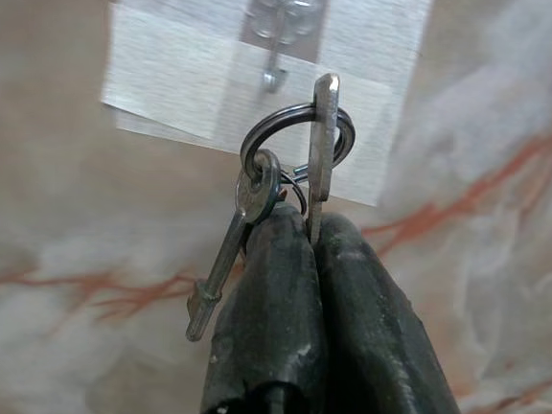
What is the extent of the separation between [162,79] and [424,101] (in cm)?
9.2

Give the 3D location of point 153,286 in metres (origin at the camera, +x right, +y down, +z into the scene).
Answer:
(-0.047, 0.030, 0.146)

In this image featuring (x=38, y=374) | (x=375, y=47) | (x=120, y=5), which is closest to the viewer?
(x=120, y=5)

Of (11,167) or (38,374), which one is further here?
(38,374)

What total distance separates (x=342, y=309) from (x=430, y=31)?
111 mm

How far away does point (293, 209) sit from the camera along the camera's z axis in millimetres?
110

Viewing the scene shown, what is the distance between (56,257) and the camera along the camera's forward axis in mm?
133

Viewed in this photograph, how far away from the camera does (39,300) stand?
5.45 inches

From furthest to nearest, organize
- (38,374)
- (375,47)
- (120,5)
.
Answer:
1. (38,374)
2. (375,47)
3. (120,5)

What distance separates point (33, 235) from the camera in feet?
0.421

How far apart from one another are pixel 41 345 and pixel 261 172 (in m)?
0.114

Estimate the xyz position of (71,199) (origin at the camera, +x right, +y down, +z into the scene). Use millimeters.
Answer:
(-69, -3, 126)

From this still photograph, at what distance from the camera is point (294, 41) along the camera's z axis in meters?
0.122

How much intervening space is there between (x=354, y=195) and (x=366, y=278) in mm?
86

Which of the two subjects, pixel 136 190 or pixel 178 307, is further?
pixel 178 307

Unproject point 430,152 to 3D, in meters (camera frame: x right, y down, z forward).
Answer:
(0.060, -0.021, 0.149)

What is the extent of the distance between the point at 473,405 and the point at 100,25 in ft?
0.878

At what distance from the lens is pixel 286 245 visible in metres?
0.074

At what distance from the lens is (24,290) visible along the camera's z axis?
136mm

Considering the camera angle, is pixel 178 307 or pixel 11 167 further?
pixel 178 307

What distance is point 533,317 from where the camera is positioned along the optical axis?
204 millimetres

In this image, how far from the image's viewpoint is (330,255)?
0.074 meters

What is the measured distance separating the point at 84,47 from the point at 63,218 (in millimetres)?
56
